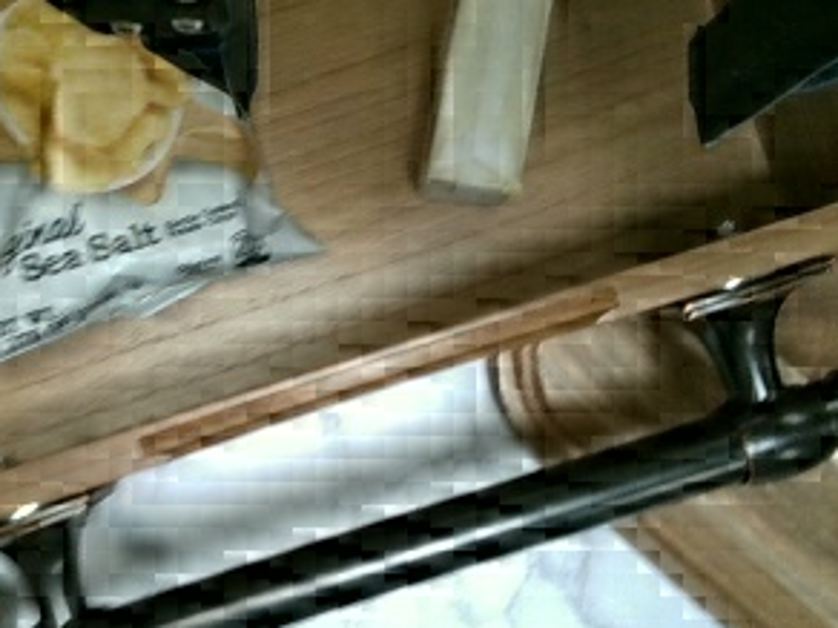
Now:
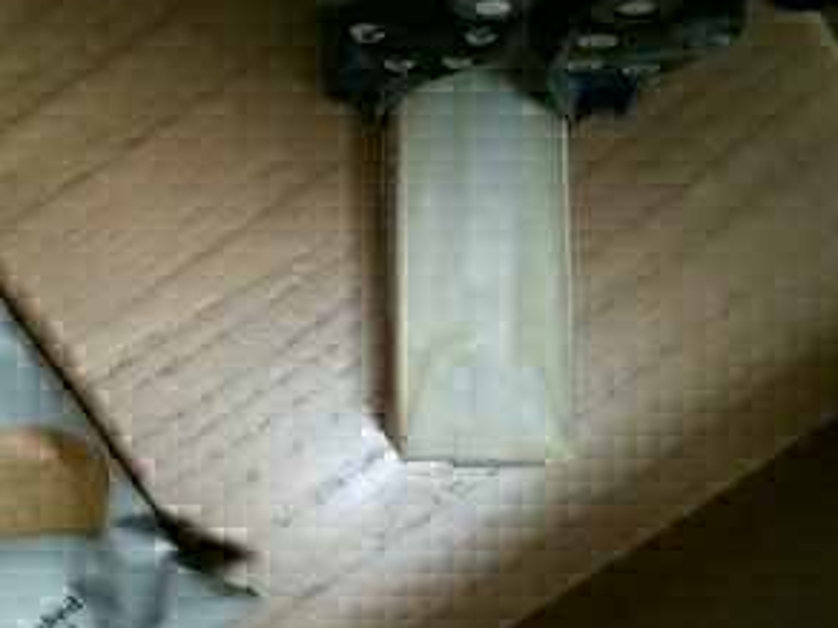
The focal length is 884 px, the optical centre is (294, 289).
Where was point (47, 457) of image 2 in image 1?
[236, 137]
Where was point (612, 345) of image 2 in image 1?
[551, 184]
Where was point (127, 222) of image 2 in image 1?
[301, 43]
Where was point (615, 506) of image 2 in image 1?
[528, 274]
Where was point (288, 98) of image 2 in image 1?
[408, 0]
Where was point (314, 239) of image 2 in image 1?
[401, 80]
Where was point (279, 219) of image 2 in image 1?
[385, 64]
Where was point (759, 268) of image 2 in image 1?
[645, 163]
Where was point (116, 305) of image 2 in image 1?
[282, 86]
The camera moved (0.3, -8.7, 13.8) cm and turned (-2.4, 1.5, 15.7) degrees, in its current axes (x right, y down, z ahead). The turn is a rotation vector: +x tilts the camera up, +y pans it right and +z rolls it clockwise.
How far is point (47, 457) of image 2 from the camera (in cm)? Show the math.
In image 1: (236, 137)
Lens distortion: small
Corrected for the turn = (236, 137) rotated by (2.4, -1.5, -15.7) degrees = (168, 123)
Disparity in y = 123 - 457 = -334 px
Pixels from centre = 123 - 289 = -166 px
Depth = (focal length * move down - pixels from centre * move ahead) / disparity = (884 * (-8.7) - (-166) * 13.8) / (-334) = (-7690.8 - (-2290.8)) / (-334) = -5400 / (-334) = 16.2 cm
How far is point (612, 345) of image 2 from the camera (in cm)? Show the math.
In image 1: (551, 184)
Lens distortion: small
Corrected for the turn = (551, 184) rotated by (2.4, -1.5, -15.7) degrees = (485, 85)
Disparity in y = 85 - 345 = -260 px
Pixels from centre = 85 - 289 = -204 px
Depth = (focal length * move down - pixels from centre * move ahead) / disparity = (884 * (-8.7) - (-204) * 13.8) / (-260) = (-7690.8 - (-2815.2)) / (-260) = -4875.6 / (-260) = 18.8 cm
